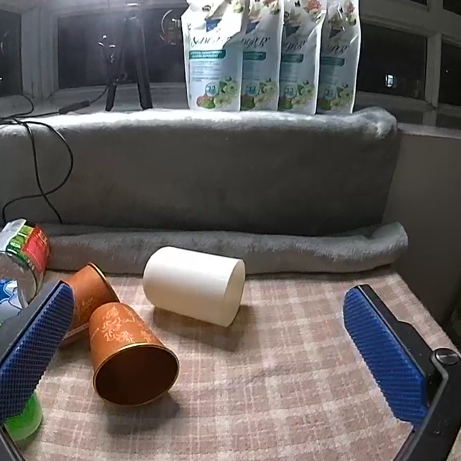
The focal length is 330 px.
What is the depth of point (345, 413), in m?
0.216
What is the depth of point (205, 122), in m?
0.408
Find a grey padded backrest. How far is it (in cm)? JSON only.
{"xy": [151, 170], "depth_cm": 42.2}
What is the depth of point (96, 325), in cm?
26.5
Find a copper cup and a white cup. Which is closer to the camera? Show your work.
Copper cup: at (130, 358), depth ≈ 27.2 cm
White cup: at (196, 284), depth ≈ 31.4 cm
Depths: 27.2 < 31.4
Closer: copper cup
